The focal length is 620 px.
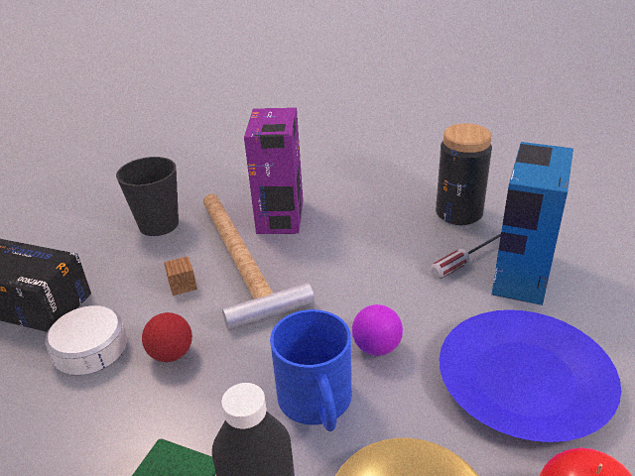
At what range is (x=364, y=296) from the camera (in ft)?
2.565

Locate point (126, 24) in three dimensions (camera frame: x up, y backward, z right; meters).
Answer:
(0.626, -1.807, -0.559)

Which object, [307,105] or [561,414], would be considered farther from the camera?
[307,105]

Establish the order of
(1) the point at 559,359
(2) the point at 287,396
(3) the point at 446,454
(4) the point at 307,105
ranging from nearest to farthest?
(3) the point at 446,454, (2) the point at 287,396, (1) the point at 559,359, (4) the point at 307,105

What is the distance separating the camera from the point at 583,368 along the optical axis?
65.7 centimetres

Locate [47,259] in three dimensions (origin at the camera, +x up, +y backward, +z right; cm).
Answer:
(-2.6, -76.2, -33.4)

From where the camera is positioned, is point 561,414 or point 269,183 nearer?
point 561,414

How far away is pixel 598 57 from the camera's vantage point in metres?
1.422

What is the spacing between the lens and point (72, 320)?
2.350ft

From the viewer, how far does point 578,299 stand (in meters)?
0.758

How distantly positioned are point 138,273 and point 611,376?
23.29 inches

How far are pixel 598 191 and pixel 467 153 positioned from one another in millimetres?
269

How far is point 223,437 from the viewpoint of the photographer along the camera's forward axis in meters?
0.444

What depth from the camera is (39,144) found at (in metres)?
1.181

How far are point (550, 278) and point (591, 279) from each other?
0.051 metres

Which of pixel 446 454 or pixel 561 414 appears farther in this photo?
pixel 561 414

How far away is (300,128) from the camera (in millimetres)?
1186

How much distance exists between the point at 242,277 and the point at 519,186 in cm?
35.8

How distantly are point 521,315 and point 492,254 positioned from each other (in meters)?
0.141

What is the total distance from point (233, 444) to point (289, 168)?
1.530ft

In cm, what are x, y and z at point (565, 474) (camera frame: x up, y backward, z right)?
(-18.9, -49.2, 19.7)

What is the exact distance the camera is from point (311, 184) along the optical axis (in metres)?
1.011

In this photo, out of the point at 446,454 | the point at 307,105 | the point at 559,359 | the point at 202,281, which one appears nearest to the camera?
the point at 446,454
